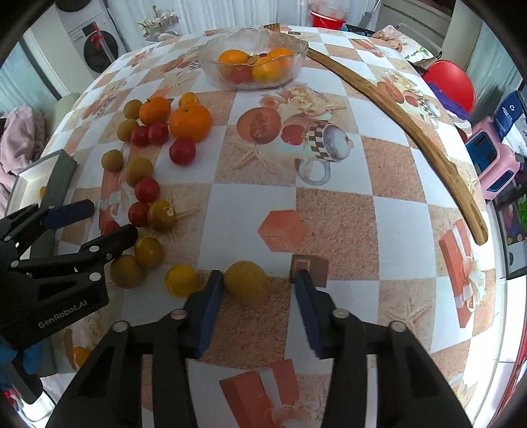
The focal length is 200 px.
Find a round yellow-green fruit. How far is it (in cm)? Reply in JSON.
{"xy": [246, 281], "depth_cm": 11.1}
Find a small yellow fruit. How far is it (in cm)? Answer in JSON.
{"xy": [181, 280], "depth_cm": 11.5}
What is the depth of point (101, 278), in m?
0.082
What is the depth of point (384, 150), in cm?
15.7
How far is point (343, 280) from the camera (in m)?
0.125
